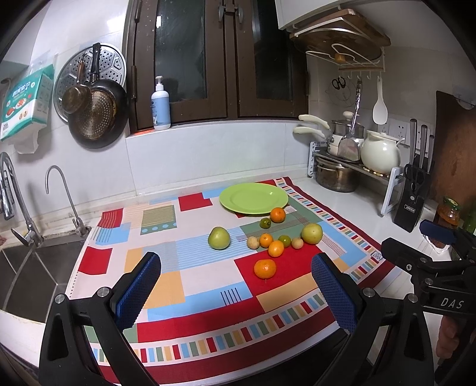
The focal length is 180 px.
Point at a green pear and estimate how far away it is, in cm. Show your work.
Pixel: (219, 238)
Endpoints: (214, 249), (224, 229)
Span in pixels = √((224 − 214)² + (249 − 229)²) = 22 px
Physical span ≈ 4.8 cm
Distance = focal length × physical span ÷ span in pixels = 180 × 4.8 ÷ 22 = 39.3 cm
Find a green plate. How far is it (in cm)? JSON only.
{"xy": [254, 197], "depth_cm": 61.7}
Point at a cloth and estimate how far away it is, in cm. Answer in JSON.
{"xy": [167, 285], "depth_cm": 30.4}
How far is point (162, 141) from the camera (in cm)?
54.2
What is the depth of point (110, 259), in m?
0.349
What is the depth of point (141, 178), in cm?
56.6
